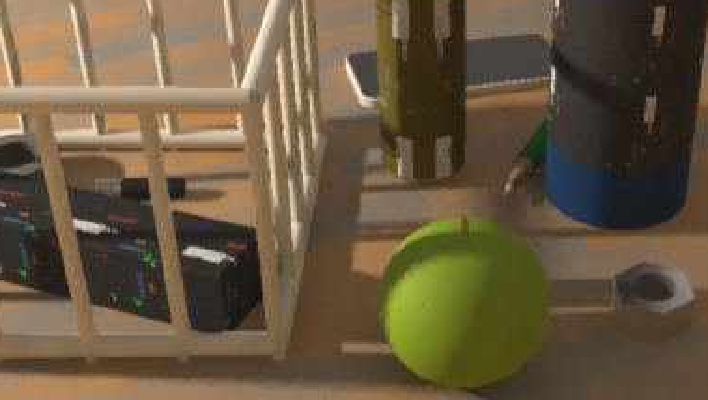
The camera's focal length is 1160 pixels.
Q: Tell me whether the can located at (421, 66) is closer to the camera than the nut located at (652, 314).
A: nope
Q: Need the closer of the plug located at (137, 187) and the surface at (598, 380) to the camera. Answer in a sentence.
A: The surface at (598, 380) is closest.
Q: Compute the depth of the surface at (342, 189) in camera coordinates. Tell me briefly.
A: Approximately 72.4 centimetres.
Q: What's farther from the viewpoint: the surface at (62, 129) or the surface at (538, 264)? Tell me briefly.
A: the surface at (62, 129)
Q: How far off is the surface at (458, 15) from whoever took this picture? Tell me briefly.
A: About 66.9 centimetres from the camera.
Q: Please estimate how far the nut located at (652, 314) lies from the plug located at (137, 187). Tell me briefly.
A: ~31.9 centimetres
